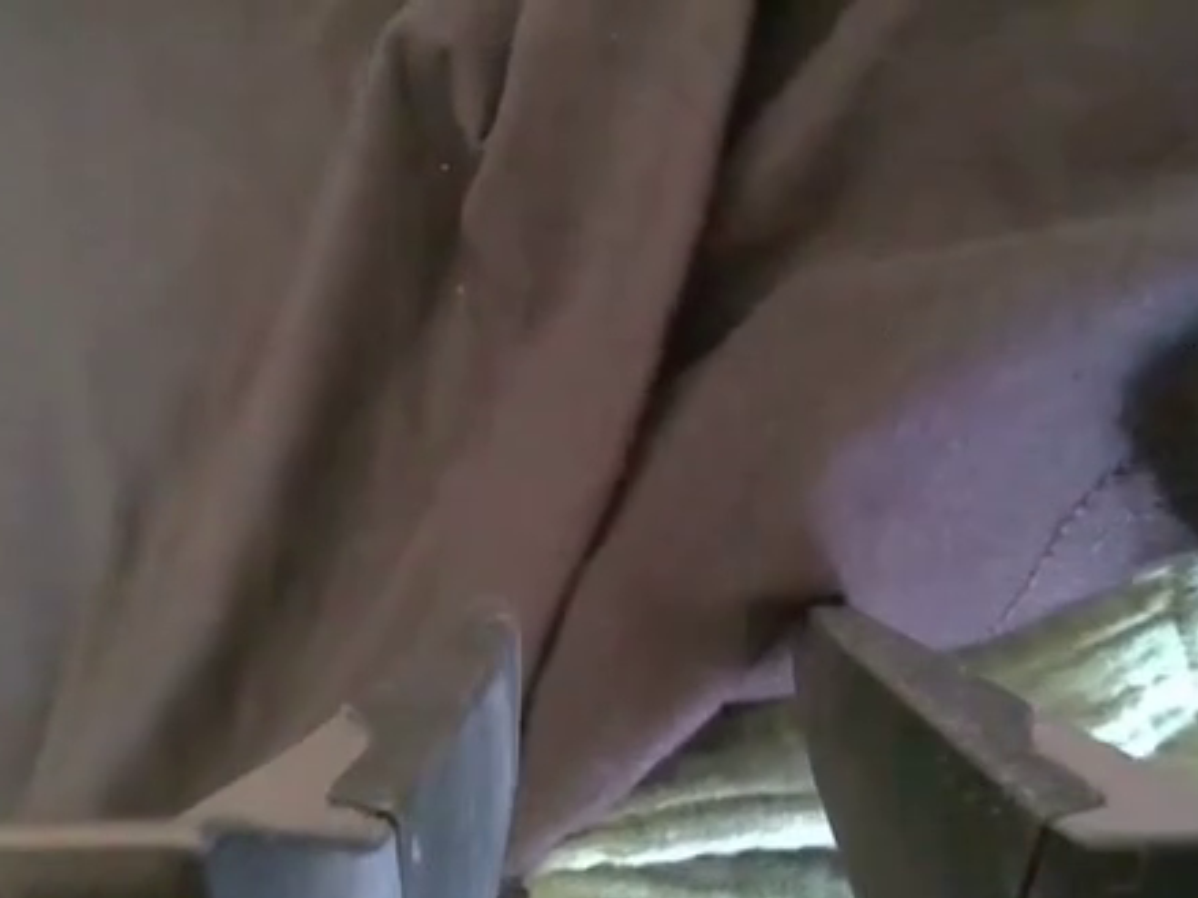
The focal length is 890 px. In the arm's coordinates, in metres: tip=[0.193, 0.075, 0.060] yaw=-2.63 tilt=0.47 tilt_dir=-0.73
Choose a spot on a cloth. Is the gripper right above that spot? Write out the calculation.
Cloth: at (293, 326)
Going straight down, the gripper lands at: (678, 640)
Gap right in the image ~ -0.080 m
Gap up in the image ~ 0.058 m
Image right, in the arm's axes = (cos(yaw), sin(yaw)) = (cos(-2.63), sin(-2.63)) = (-0.872, -0.490)
Image up, in the arm's axes = (-sin(yaw), cos(yaw)) = (0.490, -0.872)
Move = gap right * image right + gap up * image up = -0.080 * (-0.872, -0.490) + 0.058 * (0.490, -0.872) = (0.098, -0.011) m
Target = tip + move = (0.193, 0.075) + (0.098, -0.011) = (0.291, 0.064) m
Distance to move = sqrt(0.098**2 + (-0.011)**2) = 0.099 m
Lined up (within 0.02 m)? 0.099 >= 0.02, so no
